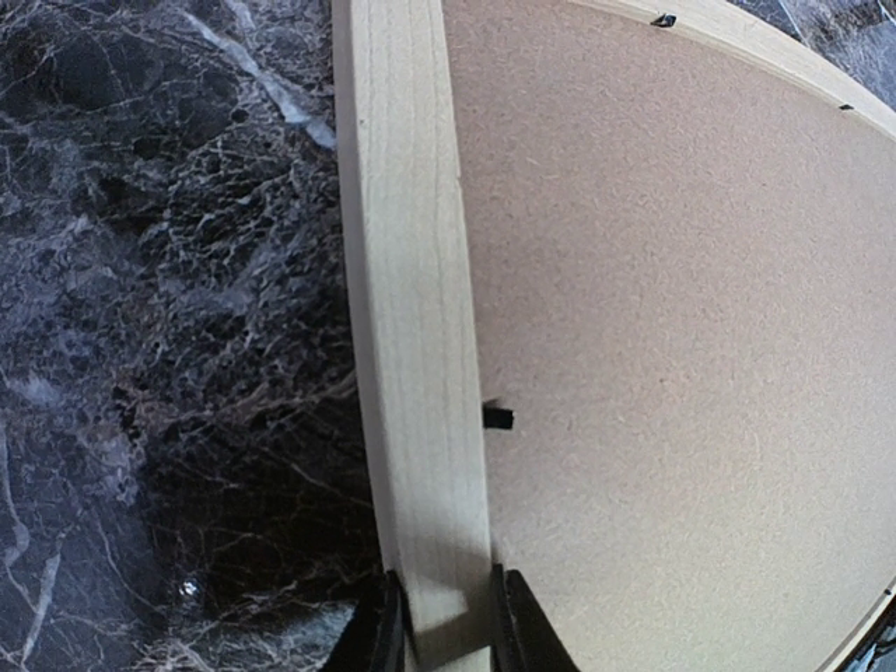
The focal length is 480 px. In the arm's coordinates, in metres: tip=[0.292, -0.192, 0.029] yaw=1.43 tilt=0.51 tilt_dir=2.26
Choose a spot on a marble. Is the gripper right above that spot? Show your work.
Marble: pixel (188, 528)
Where the gripper would land: (447, 593)
Error right in the image ≈ -0.054 m
Error up in the image ≈ 0.013 m
Image right, in the arm's axes = (cos(yaw), sin(yaw)) = (cos(1.43), sin(1.43)) = (0.140, 0.990)
Image up, in the arm's axes = (-sin(yaw), cos(yaw)) = (-0.990, 0.140)
Move = error right × image right + error up × image up = -0.054 × (0.140, 0.990) + 0.013 × (-0.990, 0.140) = (-0.020, -0.052) m
Goal = tip + move = (0.292, -0.192) + (-0.020, -0.052) = (0.272, -0.244) m
Distance to move = √((-0.020)² + (-0.052)²) = 0.056 m
Lined up (within 0.02 m)? 0.056 ≥ 0.02, so no
